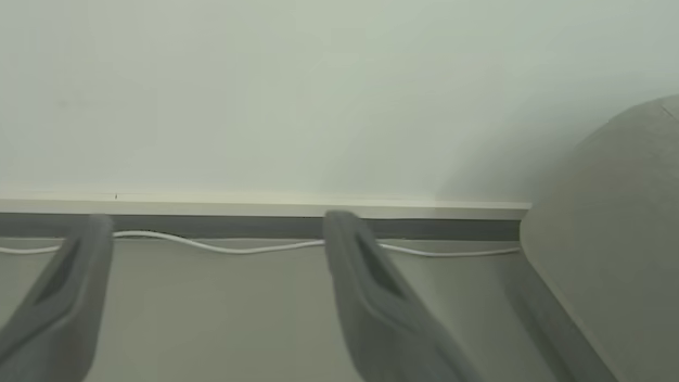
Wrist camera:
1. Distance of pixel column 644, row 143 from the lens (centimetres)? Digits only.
60.1
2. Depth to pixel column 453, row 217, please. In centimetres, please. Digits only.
86.7
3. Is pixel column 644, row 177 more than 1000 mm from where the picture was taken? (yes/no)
No
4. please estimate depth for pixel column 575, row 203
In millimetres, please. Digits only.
657
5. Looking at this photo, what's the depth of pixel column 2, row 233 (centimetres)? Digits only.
65.6
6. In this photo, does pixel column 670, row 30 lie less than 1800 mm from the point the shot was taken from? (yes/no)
Yes
